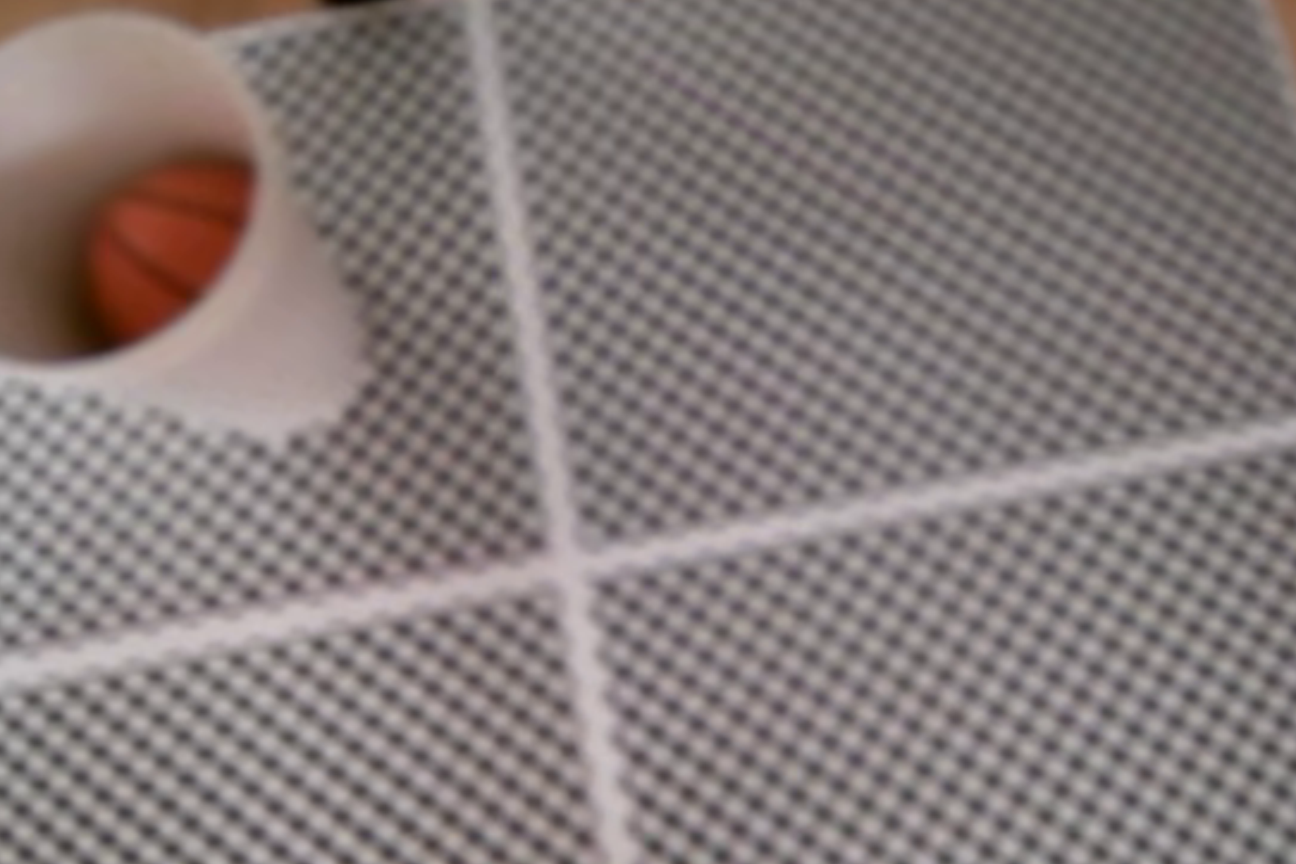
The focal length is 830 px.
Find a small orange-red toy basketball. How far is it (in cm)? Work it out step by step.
Position in the image: (170, 227)
Opposite edges: (93, 308), (238, 163)
Size in the image = sqrt((238 - 93)**2 + (308 - 163)**2) = 205 px
Actual size ~ 5.7 cm
Distance from the camera = focal length * actual size / size in the image = 830 * 5.7 / 205 = 23.1 cm
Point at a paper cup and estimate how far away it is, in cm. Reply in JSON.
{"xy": [84, 101], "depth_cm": 21.7}
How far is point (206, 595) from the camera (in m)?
0.270
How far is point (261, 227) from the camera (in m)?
0.186
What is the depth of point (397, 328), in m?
0.284
